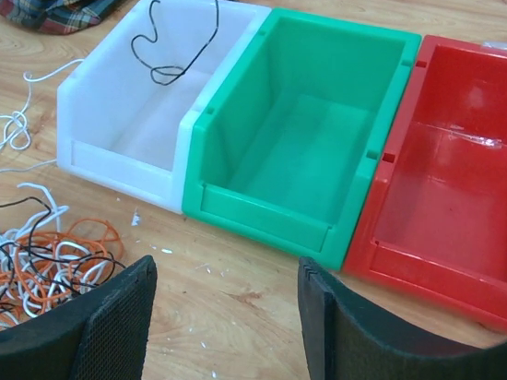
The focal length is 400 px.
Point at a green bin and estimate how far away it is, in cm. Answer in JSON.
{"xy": [291, 128], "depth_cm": 35.7}
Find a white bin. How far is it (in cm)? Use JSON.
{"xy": [123, 140], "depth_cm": 36.9}
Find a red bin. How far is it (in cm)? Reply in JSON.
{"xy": [484, 234], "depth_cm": 28.8}
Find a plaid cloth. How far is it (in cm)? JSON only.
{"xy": [72, 16], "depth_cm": 46.6}
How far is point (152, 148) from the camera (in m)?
0.36
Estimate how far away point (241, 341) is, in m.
0.27
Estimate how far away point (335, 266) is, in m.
0.26
